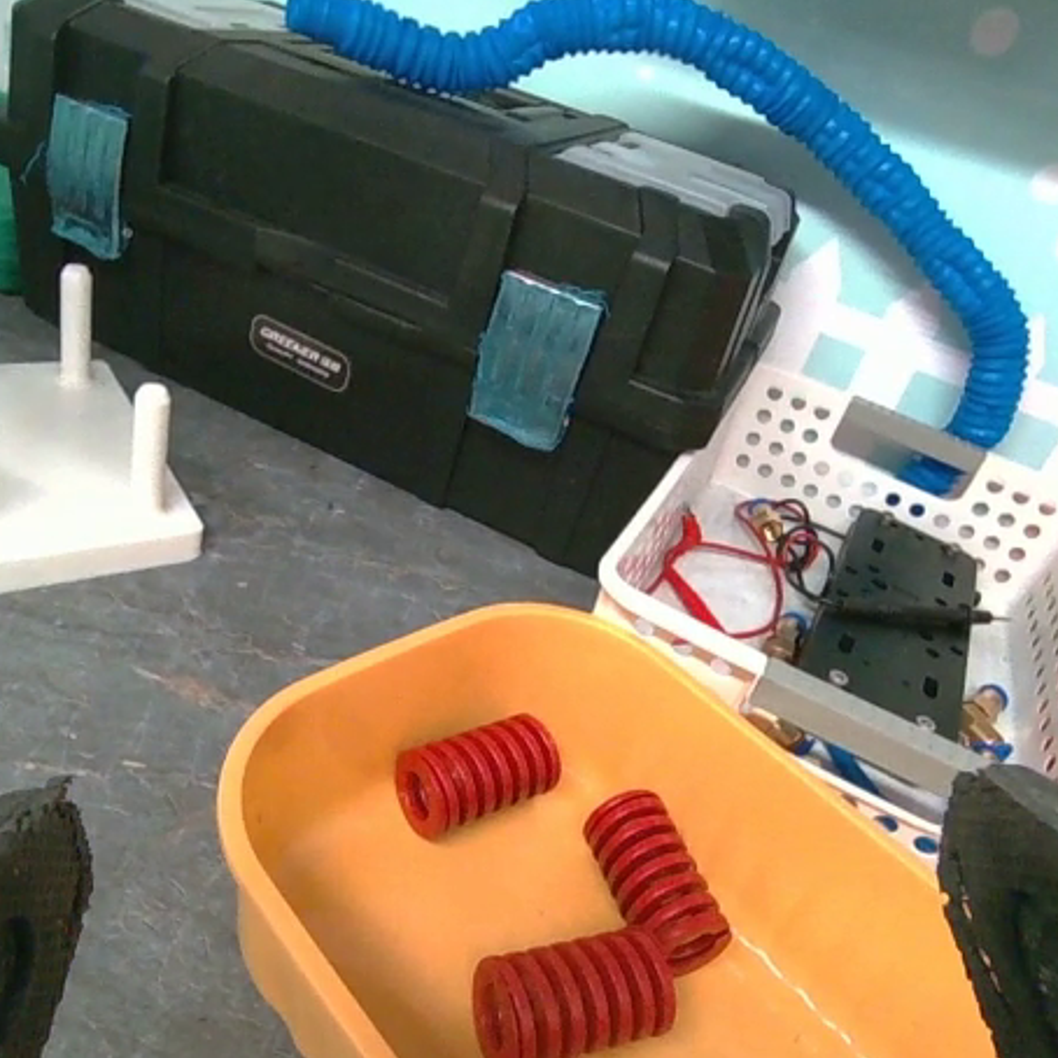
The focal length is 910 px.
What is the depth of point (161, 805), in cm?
29.1
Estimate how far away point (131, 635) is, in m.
0.349
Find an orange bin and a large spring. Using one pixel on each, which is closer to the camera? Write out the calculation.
Orange bin: at (371, 924), depth: about 27.1 cm
Large spring: at (551, 1005), depth: about 23.7 cm
Depths: 23.7 < 27.1
Closer: large spring
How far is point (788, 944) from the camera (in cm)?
29.0
